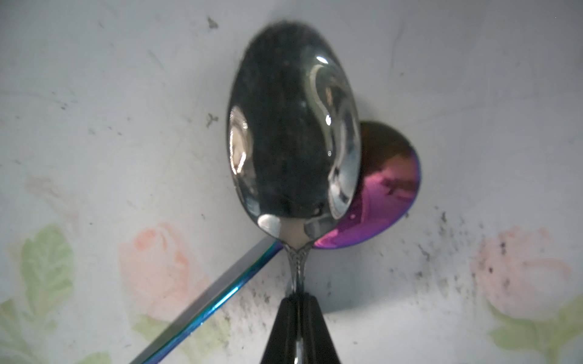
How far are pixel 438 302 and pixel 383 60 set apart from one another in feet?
0.319

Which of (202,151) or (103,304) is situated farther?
(103,304)

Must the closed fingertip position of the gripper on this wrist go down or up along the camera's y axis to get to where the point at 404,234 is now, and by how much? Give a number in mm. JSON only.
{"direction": "up", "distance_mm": 32}

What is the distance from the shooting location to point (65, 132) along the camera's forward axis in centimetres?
8.8

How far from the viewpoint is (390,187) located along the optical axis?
0.068 metres

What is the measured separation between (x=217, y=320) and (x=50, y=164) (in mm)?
102

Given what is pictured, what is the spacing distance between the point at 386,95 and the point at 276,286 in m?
0.088

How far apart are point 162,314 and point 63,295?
5.4 cm

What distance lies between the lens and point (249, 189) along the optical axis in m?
0.071

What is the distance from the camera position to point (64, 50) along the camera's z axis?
0.081 m

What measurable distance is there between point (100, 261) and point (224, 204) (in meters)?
0.071

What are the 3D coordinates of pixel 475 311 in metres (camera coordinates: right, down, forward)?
(0.081, 0.052, 0.090)

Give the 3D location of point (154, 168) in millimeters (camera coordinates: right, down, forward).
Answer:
(-60, -7, 88)

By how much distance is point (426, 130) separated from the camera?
7.7 centimetres

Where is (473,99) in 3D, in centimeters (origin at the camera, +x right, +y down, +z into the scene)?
(6.5, -2.9, 7.4)

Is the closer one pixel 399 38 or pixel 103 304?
pixel 399 38

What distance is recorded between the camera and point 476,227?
0.083m

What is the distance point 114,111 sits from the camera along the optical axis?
3.34 inches

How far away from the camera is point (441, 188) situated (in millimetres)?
81

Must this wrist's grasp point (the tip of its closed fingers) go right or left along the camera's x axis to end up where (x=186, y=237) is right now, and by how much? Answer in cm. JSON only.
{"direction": "left", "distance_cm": 4.9}

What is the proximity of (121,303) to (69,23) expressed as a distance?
118 mm

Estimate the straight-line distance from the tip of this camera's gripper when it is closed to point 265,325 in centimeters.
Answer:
1.9

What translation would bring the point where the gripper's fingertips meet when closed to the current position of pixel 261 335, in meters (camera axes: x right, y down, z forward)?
(-0.016, 0.018, 0.006)

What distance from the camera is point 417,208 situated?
83 mm
